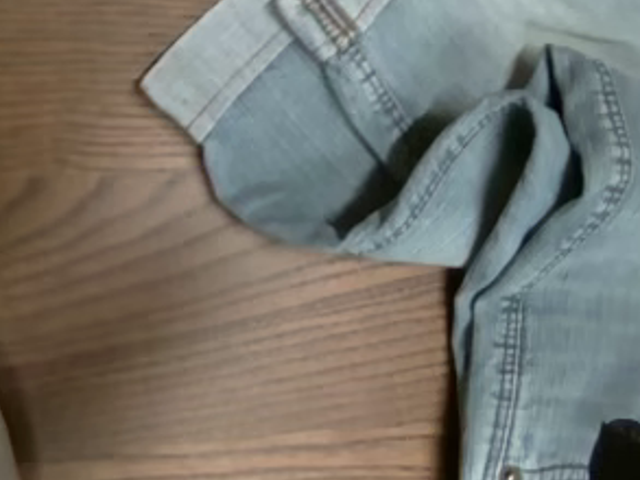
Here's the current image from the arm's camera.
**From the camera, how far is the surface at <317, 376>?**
32.9 cm.

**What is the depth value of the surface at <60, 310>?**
29.7 cm.

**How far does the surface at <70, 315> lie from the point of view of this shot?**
29.9 cm.

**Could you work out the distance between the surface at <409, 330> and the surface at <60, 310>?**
15.8 cm.

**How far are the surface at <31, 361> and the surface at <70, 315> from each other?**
2.5 cm.

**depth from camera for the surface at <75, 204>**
29.6 cm.

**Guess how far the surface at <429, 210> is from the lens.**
31.2 cm.

